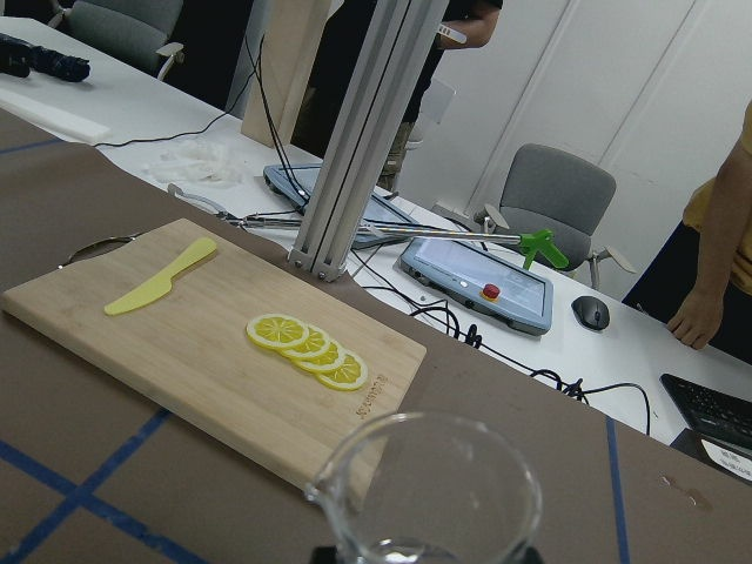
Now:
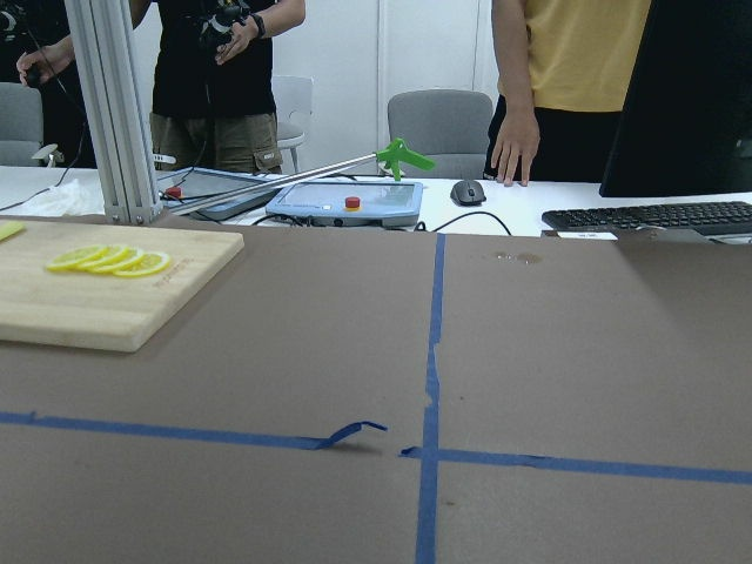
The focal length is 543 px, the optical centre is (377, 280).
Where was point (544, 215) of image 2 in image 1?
[664, 378]
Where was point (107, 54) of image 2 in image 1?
[375, 119]
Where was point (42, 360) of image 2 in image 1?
[251, 488]
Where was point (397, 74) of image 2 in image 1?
[533, 117]
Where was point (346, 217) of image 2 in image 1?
[479, 303]
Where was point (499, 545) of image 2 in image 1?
out of view
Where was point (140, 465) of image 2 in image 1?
out of view
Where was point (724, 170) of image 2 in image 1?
out of view
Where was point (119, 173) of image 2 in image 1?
[324, 226]
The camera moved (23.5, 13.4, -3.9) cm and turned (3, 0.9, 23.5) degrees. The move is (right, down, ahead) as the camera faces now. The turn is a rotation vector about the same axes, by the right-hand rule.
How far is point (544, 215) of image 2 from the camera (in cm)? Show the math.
Same point in image 1: (664, 378)
Lens distortion: small
With the camera's turn undone = (664, 378) rotated by (-3, -0.9, -23.5) degrees = (676, 285)
Parallax in x = 676 - 544 = 132 px
Pixels from centre = 676 - 377 = 299 px
Depth = (focal length * move right - pixels from centre * move ahead) / parallax = (543 * 23.5 - 299 * (-3.9)) / 132 = (12760.5 - (-1166.1)) / 132 = 13926.6 / 132 = 105.5 cm
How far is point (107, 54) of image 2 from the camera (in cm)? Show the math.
Same point in image 1: (375, 119)
Lens distortion: small
With the camera's turn undone = (375, 119) rotated by (-3, -0.9, -23.5) degrees = (309, 164)
Parallax in x = 309 - 107 = 202 px
Pixels from centre = 309 - 377 = -68 px
Depth = (focal length * move right - pixels from centre * move ahead) / parallax = (543 * 23.5 - (-68) * (-3.9)) / 202 = (12760.5 - 265.2) / 202 = 12495.3 / 202 = 61.9 cm
